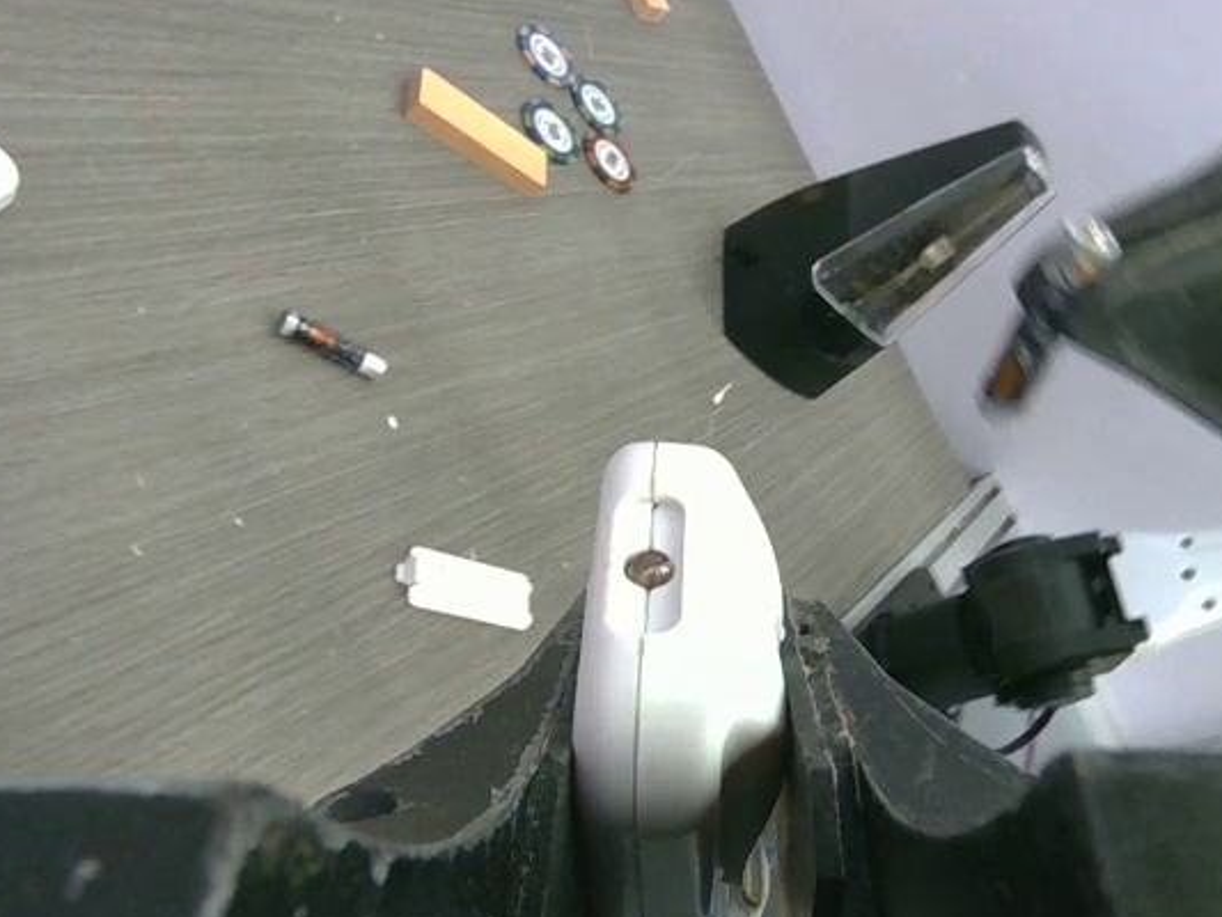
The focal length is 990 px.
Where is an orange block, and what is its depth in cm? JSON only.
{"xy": [443, 111], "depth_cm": 46.8}
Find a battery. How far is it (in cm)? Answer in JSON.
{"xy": [308, 331], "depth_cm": 37.0}
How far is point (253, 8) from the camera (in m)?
0.418
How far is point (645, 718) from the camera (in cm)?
9.0
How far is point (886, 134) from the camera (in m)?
0.811
